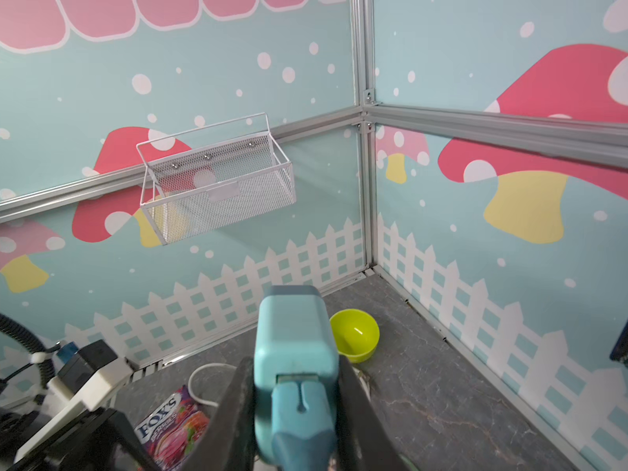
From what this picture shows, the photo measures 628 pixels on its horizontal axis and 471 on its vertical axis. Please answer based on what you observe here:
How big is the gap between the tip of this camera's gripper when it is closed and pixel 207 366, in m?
0.60

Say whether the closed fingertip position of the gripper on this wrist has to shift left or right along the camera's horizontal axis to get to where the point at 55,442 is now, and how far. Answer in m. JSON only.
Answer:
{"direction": "left", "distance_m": 0.230}

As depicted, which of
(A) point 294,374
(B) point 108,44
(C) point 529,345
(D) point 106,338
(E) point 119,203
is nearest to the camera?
(A) point 294,374

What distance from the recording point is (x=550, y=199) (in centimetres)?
37.0

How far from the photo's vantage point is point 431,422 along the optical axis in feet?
1.57

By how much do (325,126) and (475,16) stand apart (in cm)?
29.8

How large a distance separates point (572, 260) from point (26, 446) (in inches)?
24.31

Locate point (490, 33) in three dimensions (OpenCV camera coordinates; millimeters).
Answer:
(237, -254, 366)

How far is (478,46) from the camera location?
384mm

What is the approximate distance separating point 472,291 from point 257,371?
565 mm

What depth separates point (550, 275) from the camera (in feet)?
1.31

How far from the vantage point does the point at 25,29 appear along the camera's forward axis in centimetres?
35.4

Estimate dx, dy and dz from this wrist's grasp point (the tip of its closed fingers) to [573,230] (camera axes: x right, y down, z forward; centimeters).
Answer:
(33.4, -5.4, 26.2)

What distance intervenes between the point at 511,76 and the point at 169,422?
759mm

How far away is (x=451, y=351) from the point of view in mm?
573

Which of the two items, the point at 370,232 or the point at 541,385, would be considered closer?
the point at 541,385

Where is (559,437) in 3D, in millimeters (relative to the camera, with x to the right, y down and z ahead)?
(387, 299, 457)

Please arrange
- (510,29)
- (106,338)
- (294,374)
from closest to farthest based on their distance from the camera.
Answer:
(294,374)
(510,29)
(106,338)

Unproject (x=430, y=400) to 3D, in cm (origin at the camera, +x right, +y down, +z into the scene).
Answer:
(21.0, 28.0, 50.4)

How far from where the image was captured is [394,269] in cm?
77.0

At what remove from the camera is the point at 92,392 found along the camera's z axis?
226mm

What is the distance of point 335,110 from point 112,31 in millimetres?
433

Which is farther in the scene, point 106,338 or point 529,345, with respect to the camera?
point 106,338

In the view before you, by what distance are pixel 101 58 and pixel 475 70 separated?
0.59 metres

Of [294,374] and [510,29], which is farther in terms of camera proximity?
[510,29]

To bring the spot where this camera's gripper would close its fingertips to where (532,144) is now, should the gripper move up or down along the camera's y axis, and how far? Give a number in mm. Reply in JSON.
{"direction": "up", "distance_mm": 150}

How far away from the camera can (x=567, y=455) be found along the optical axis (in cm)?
43.8
